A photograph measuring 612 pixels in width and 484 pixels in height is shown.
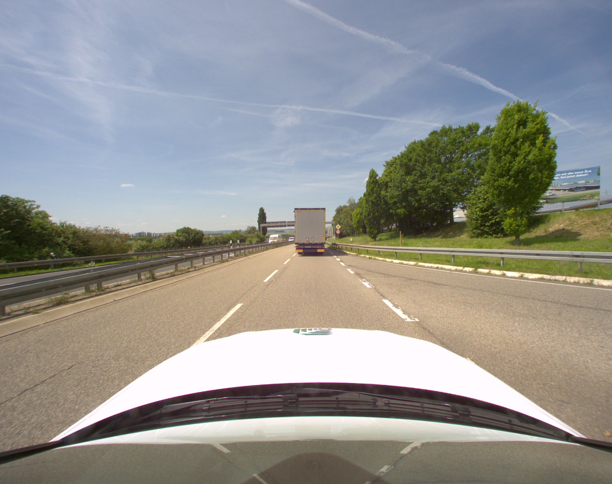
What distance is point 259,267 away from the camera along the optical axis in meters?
12.9

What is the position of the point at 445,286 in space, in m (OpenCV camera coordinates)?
(4.18, 1.32, 7.09)

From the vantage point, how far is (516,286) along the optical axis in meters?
6.87

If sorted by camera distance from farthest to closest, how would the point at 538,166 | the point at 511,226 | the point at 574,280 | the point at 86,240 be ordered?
the point at 86,240 → the point at 511,226 → the point at 538,166 → the point at 574,280

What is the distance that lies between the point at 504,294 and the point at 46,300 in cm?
1129

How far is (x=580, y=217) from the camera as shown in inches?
576

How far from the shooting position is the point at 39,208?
31.9m

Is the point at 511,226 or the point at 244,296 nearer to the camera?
the point at 244,296

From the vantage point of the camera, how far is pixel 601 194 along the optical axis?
21.0 m

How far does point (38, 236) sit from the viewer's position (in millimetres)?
19758

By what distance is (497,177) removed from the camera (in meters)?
12.8

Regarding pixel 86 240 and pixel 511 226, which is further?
pixel 86 240

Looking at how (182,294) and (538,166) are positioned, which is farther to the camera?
(538,166)

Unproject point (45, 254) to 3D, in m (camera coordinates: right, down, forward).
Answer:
(-19.44, 0.89, 18.07)

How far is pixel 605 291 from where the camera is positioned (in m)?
5.83

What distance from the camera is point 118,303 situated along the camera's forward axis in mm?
5789

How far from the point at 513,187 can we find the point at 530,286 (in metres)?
8.01

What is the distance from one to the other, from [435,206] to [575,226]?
1081 cm

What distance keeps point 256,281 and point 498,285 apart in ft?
25.3

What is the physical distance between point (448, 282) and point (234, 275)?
321 inches

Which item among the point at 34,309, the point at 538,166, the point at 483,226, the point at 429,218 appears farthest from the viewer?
the point at 429,218

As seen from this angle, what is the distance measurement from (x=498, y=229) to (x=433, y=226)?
459 inches

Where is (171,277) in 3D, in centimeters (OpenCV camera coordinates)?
(-500, 132, 896)
